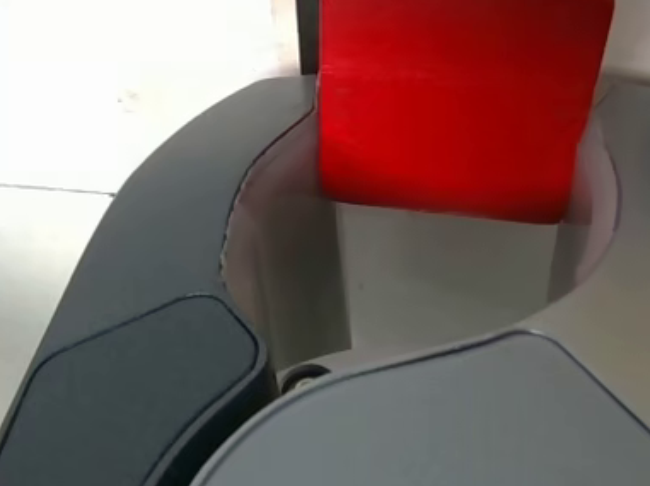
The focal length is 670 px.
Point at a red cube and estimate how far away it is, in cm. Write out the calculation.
Position in the image: (461, 67)
Endpoints: (320, 54), (599, 74)
Span in pixels = √((599 − 320)² + (74 − 54)²) = 280 px
Real span ≈ 4.0 cm
Distance from the camera = focal length × real span ÷ span in pixels = 670 × 4.0 ÷ 280 = 9.6 cm
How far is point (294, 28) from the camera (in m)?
0.146
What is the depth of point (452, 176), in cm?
10.4
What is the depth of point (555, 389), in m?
0.058
